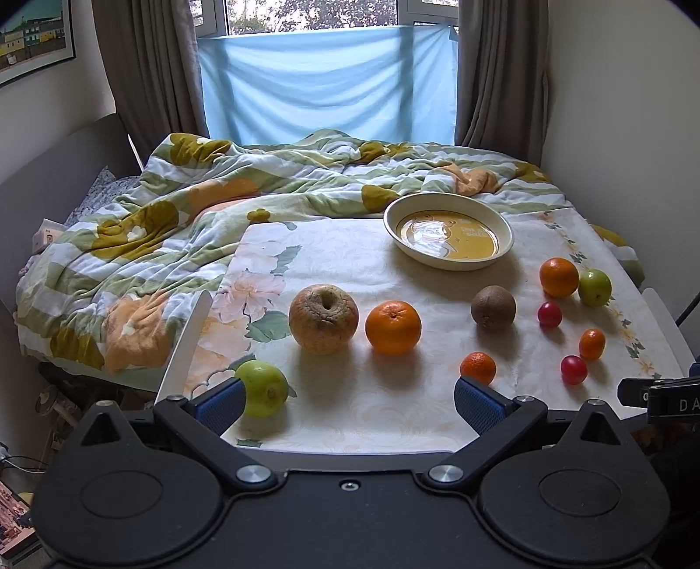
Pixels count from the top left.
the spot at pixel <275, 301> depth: 40.0 centimetres
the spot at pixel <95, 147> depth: 100.2 centimetres
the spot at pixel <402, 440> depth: 26.8 centimetres
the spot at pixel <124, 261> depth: 77.5 centimetres
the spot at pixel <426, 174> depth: 98.2 centimetres
